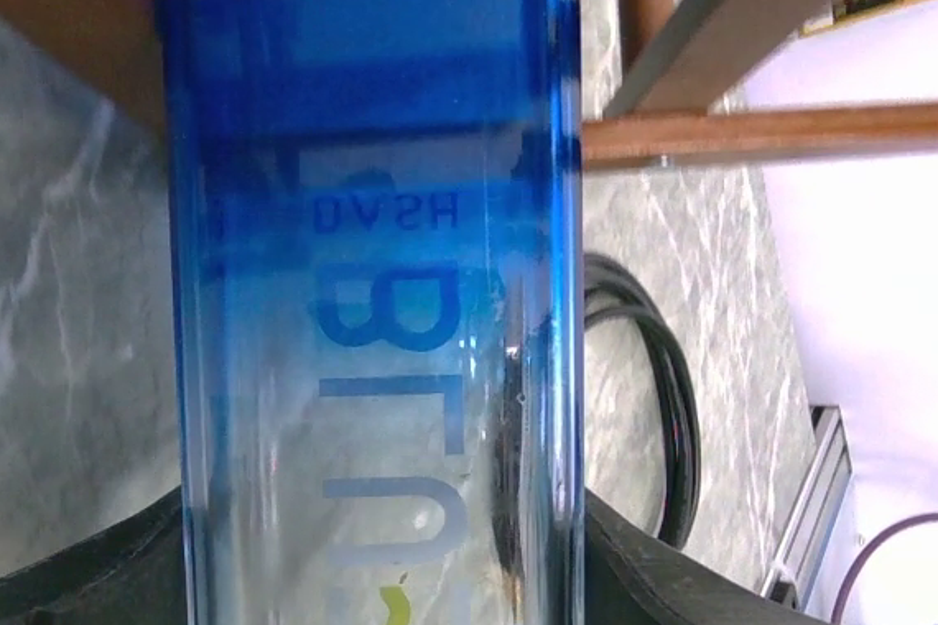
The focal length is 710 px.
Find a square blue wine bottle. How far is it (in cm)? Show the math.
Position in the image: (376, 153)
Edge pixels: (181, 395), (580, 390)
Size in pixels = √((580 − 181)² + (395 − 390)²) = 399 px
Physical size ≈ 6.1 cm
Distance from the camera = focal length × physical size / size in pixels = 710 × 6.1 / 399 = 10.9 cm
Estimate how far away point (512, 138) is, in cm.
10.4
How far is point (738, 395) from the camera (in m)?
0.438
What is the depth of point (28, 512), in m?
0.147
